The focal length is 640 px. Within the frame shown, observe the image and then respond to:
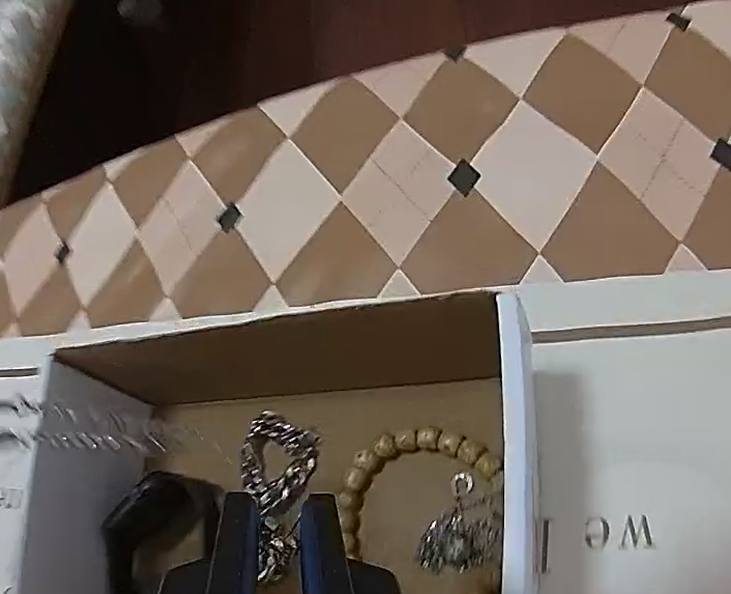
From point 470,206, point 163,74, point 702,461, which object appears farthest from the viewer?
point 163,74

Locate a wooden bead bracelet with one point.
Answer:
[407,454]

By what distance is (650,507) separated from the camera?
0.203m

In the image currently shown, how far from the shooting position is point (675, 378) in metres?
0.218

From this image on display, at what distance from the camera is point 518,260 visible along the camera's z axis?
0.847 ft

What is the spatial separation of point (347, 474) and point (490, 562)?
0.211ft

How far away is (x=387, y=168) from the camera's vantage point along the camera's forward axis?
0.298 meters

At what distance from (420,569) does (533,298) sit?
0.113 m

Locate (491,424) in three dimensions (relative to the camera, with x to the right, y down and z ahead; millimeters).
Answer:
(48, 47, 233)

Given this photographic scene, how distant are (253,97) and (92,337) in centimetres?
78.3

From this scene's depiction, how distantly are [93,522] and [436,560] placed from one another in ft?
0.459

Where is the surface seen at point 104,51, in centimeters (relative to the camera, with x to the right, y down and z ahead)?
(-55.9, -55.8, 126.0)

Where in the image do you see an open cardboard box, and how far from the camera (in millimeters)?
(282,359), 233 millimeters

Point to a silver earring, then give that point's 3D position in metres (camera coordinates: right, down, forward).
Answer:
(458,530), at (0.035, 0.084, 0.221)

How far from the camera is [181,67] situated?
1.127 metres

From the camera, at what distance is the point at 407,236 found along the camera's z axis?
0.918 feet

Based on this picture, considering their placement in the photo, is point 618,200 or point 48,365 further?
point 618,200

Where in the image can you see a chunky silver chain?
(275, 462)

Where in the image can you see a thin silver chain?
[34,423]

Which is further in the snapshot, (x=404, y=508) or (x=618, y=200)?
(x=618, y=200)

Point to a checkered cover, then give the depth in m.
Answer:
[385, 185], 0.294 m

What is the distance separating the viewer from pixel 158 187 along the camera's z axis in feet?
1.138

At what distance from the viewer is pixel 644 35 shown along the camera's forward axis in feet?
0.920
